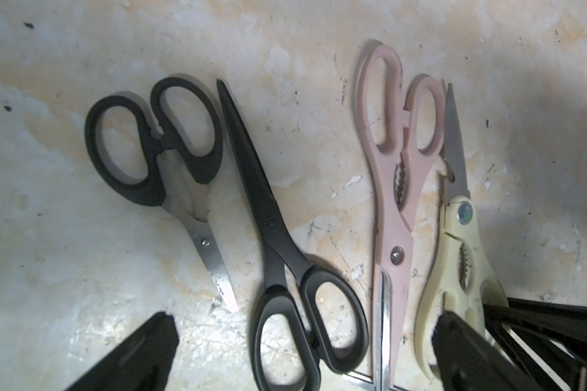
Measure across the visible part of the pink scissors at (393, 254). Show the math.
True span ≈ 19.6 cm
Opposite edges: (387, 387), (402, 69)
Span in pixels = √((402 − 387)² + (387 − 69)²) = 318 px
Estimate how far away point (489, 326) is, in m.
0.200
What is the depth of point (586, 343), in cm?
14.2
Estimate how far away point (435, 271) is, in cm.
19.5
